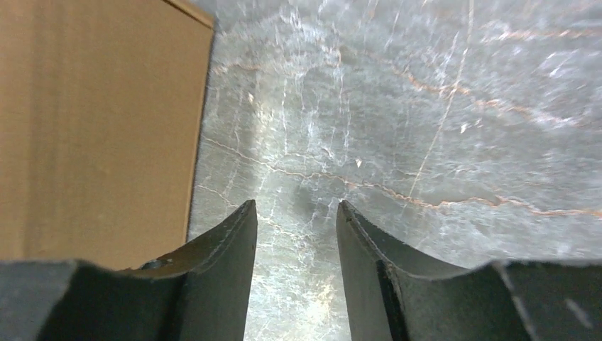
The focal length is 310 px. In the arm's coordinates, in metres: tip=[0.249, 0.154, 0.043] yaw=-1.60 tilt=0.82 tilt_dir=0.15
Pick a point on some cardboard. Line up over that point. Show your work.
Cardboard: at (105, 58)
Spot straight below the gripper: (307, 195)
Gap right in the picture ≈ -0.067 m
Gap up in the picture ≈ 0.062 m
Picture right, in the arm's axes = (cos(yaw), sin(yaw)) = (cos(-1.60), sin(-1.60)) = (-0.029, -1.000)
Picture up, in the arm's axes = (-sin(yaw), cos(yaw)) = (1.000, -0.029)
Move = gap right · picture right + gap up · picture up = -0.067 · (-0.029, -1.000) + 0.062 · (1.000, -0.029) = (0.064, 0.065) m
Target = tip + move = (0.249, 0.154) + (0.064, 0.065) = (0.313, 0.219) m
Length of the move = √(0.064² + 0.065²) = 0.091 m
Lined up already (within 0.02 m)? 0.091 ≥ 0.02, so no
